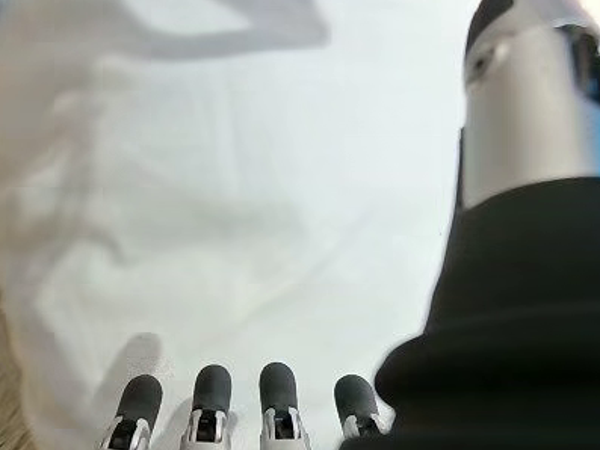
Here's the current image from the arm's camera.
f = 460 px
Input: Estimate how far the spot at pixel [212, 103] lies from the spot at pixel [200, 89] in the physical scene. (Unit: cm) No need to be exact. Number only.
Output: 1
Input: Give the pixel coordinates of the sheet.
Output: [218, 168]
